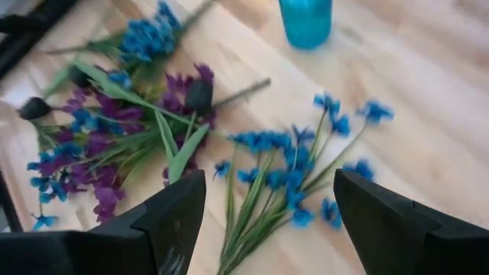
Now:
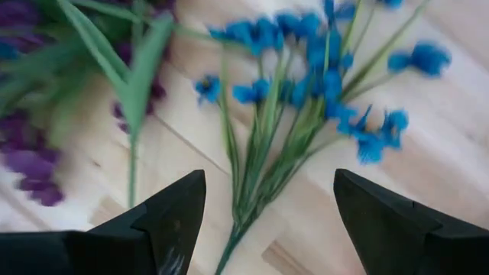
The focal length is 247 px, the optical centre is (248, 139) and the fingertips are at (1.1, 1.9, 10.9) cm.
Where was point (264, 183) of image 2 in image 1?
[245, 239]
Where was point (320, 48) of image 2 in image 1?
[290, 155]
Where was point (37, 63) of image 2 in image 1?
[132, 139]
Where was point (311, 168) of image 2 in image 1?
[281, 237]
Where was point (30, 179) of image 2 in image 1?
[101, 207]
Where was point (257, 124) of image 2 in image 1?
[248, 196]
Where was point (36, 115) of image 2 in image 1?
[121, 167]
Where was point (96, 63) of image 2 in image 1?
[163, 143]
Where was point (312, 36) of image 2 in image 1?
[288, 146]
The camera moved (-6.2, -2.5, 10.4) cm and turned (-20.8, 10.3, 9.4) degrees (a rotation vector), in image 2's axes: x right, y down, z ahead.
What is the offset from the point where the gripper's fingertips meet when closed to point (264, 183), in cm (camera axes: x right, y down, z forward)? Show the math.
In image 1: (245, 239)
Lens distortion: small
Without the rotation = (245, 239) rotated by (20.8, -10.3, -9.4) degrees = (210, 148)
Parallax in x = 210 − 264 = -54 px
Pixels from centre = 210 − 248 = -38 px
Depth = (focal length × move right − pixels from centre × move ahead) ÷ parallax = (247 × (-6.2) − (-38) × 10.4) ÷ (-54) = (-1531.4 − (-395.2)) ÷ (-54) = -1136.2 ÷ (-54) = 21.0 cm
Right of the camera = (x − centre x) × depth ÷ focal length = (264 − 248) × 21.0 ÷ 247 = 1.4 cm
Down from the camera = (y − centre y) × depth ÷ focal length = (183 − 139) × 21.0 ÷ 247 = 3.7 cm
Offset = (right, down, depth) − fingertips = (1.4, 3.7, 21.0) − (1.1, 1.9, 10.9) = (0.3, 1.8, 10.1) cm
Would closing now pinch that exact spot? no
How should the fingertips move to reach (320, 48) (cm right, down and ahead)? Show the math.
In image 1: (290, 155)
Lens distortion: small
Without the rotation = (290, 155) rotated by (20.8, -10.3, -9.4) degrees = (240, 60)
Parallax in x = 240 − 320 = -80 px
Pixels from centre = 240 − 248 = -8 px
Depth = (focal length × move right − pixels from centre × move ahead) ÷ parallax = (247 × (-6.2) − (-8) × 10.4) ÷ (-80) = (-1531.4 − (-83.2)) ÷ (-80) = -1448.2 ÷ (-80) = 18.1 cm
Right of the camera = (x − centre x) × depth ÷ focal length = (320 − 248) × 18.1 ÷ 247 = 5.3 cm
Down from the camera = (y − centre y) × depth ÷ focal length = (48 − 139) × 18.1 ÷ 247 = -6.7 cm
Offset = (right, down, depth) − fingertips = (5.3, -6.7, 18.1) − (1.1, 1.9, 10.9) = (4.2, -8.6, 7.2) cm
Would closing now pinch that exact spot? no
